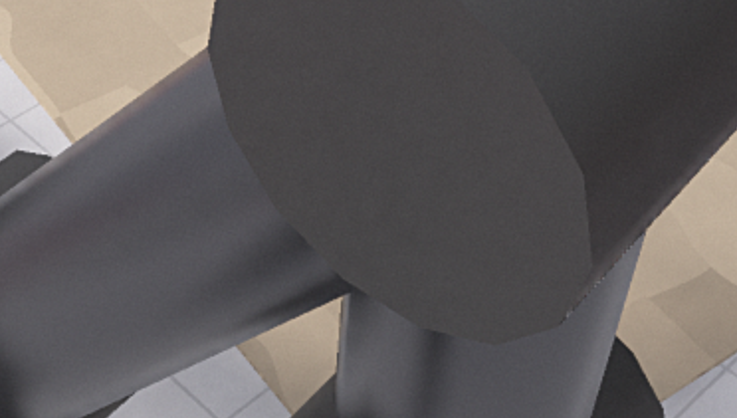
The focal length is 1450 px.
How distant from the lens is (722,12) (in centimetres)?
23.7

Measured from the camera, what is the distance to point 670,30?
0.229m

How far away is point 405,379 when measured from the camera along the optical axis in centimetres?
30.9

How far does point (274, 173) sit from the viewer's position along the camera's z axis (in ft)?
0.885

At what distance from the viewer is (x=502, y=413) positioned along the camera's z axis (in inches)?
12.11

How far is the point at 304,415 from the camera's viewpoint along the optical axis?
37.2cm
